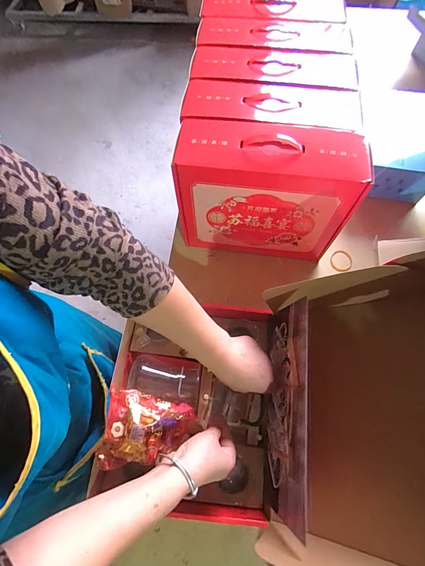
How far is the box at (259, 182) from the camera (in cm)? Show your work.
Edge pixels: (171, 164), (370, 188)
Physical size: about 43.0 cm
Size in pixels = sqrt((370 - 171)^2 + (188 - 164)^2) = 200 px
Focal length: about 290 px
Distance = focal length * physical size / size in pixels = 290 * 43.0 / 200 = 62.4 cm
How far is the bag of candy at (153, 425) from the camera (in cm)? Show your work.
Edge pixels: (106, 429), (198, 429)
Physical size: about 15.2 cm
Size in pixels = 198 - 106 = 92 px
Distance = focal length * physical size / size in pixels = 290 * 15.2 / 92 = 47.9 cm
